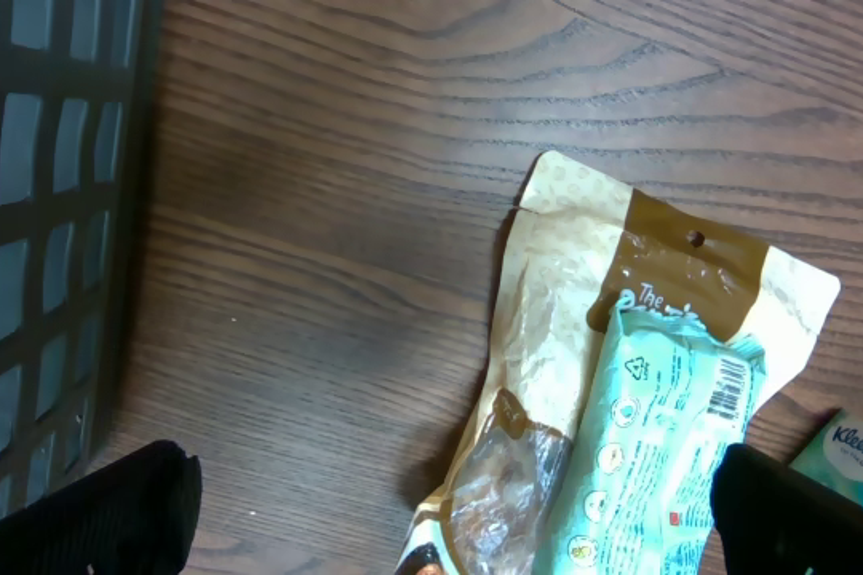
Operator: With col = int(2 * x / width), which index would the brown snack bag located at (566, 368) get, column 0 or column 1?
Robot: column 1
Operator: If the gripper is at the image centre, which way, right or left, must it move in the image to get away from the teal packet located at (660, 448)?
Robot: left
Operator: On which side of the teal packet located at (660, 448), right or left as the camera sees it, should a brace go so it doesn't tip when the gripper pulls it sideways?
Robot: left
